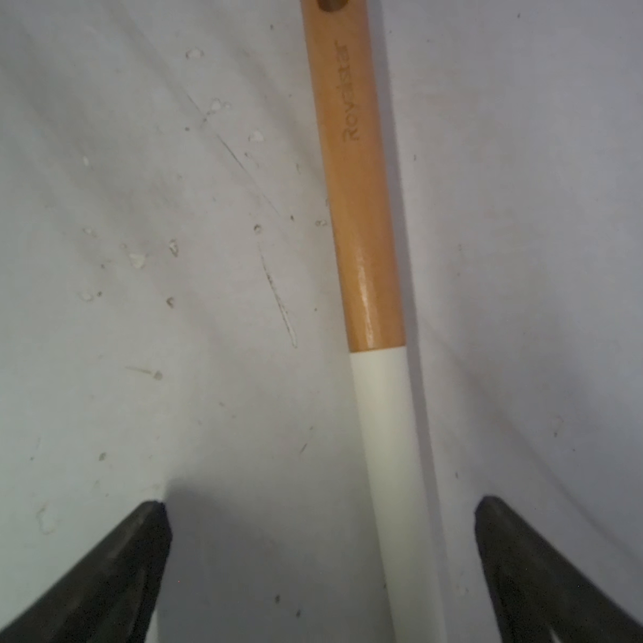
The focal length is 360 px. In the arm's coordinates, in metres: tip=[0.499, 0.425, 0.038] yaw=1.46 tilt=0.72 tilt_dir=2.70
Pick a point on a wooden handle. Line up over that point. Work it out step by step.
Wooden handle: pixel (361, 235)
Spot straight below the gripper: (306, 503)
Error right in the image ≈ 0.011 m
Error up in the image ≈ 0.074 m
Image right, in the arm's axes = (cos(yaw), sin(yaw)) = (cos(1.46), sin(1.46)) = (0.111, 0.994)
Image up, in the arm's axes = (-sin(yaw), cos(yaw)) = (-0.994, 0.111)
Move = error right × image right + error up × image up = 0.011 × (0.111, 0.994) + 0.074 × (-0.994, 0.111) = (-0.072, 0.019) m
Target = tip + move = (0.499, 0.425) + (-0.072, 0.019) = (0.427, 0.444) m
Distance to move = √((-0.072)² + 0.019²) = 0.074 m
Lined up to begin with (within 0.02 m)? 0.074 ≥ 0.02, so no
